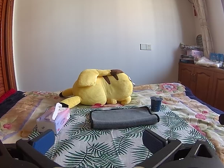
> I need the length of the yellow plush at x=102, y=89.
384 millimetres
> Wider than 90 millimetres? I mean the yellow plush at x=102, y=89. Return a boolean.
True
> Which of the leaf-print cloth at x=98, y=148 and the dark blue cup at x=155, y=103 is at the front, depth-wise?
The leaf-print cloth
> Looking at this photo, what's the depth of the pink tissue box at x=54, y=119?
476 millimetres
